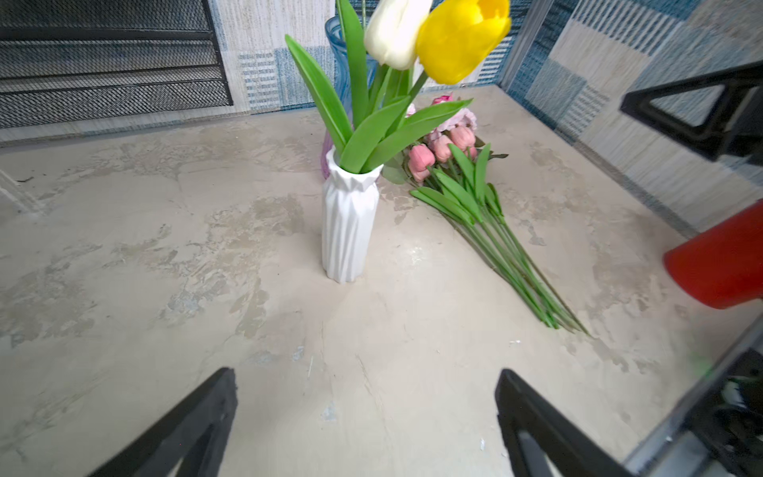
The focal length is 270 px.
I want to know the distance between the gripper fingertips and the white ribbed vase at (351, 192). [m] No need to be exact. Answer: 0.17m
How much left-right adjustment before the fingers are lined up with the pink tulip at (422, 158)? [m] No need to be exact. Answer: 0.10m right
How far in front of the end effector tip, along its axis, is the pink tulip at (422, 158)? [m] No need to be exact. Answer: 0.42m
